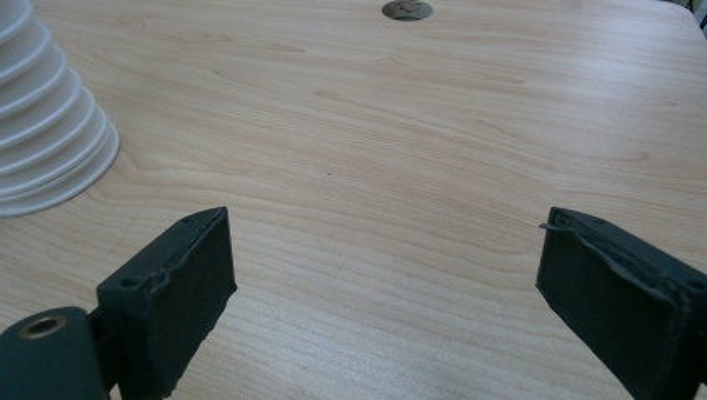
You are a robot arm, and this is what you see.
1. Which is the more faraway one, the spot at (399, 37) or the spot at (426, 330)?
the spot at (399, 37)
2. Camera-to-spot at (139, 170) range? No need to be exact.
about 219 mm
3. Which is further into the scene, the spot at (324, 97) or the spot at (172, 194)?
the spot at (324, 97)
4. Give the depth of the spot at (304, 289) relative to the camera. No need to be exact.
about 165 mm
